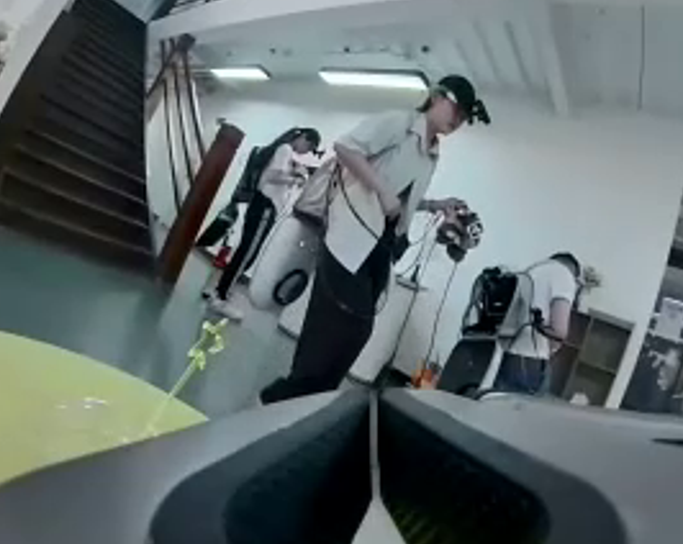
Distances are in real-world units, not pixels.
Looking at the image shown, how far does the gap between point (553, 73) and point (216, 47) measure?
4.01 metres

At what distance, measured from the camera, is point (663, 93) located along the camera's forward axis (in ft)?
6.23

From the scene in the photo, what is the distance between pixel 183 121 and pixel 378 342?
2572 millimetres

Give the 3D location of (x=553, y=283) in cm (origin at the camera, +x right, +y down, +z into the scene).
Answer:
(109.0, 8.6, 185.3)

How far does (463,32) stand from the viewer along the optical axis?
2319 millimetres

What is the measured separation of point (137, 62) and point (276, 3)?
2329 millimetres

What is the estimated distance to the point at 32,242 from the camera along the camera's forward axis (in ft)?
6.59

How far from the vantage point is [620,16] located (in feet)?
5.01

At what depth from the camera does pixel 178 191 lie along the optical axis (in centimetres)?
291.3

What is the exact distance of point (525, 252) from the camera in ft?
8.19

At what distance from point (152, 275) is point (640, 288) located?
10.661 ft

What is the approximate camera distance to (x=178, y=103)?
3.39 meters

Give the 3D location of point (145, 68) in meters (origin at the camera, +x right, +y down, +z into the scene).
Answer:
(-2.507, -2.458, 4.158)

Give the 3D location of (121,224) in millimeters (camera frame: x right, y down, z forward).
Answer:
(-1625, -310, 2675)

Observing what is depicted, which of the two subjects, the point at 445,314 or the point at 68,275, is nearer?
the point at 68,275

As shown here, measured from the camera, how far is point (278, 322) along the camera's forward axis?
3.07m

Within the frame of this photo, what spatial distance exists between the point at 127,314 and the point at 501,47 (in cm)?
289.1

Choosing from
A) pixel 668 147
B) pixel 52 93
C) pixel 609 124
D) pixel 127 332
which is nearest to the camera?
pixel 127 332

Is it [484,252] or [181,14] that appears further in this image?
[181,14]

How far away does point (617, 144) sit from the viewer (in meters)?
2.23

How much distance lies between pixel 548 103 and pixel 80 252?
11.572 ft

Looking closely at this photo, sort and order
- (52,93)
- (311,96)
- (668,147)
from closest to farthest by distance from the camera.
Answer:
(668,147)
(52,93)
(311,96)

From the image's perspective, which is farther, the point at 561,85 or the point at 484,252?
the point at 484,252
